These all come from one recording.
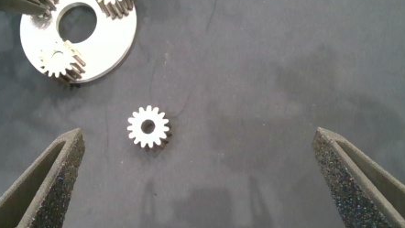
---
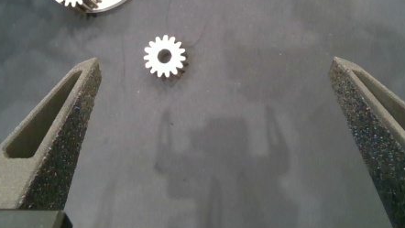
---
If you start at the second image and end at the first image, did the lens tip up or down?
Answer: up
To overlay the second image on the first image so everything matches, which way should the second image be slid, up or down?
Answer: down
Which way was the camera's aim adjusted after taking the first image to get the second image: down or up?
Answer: down
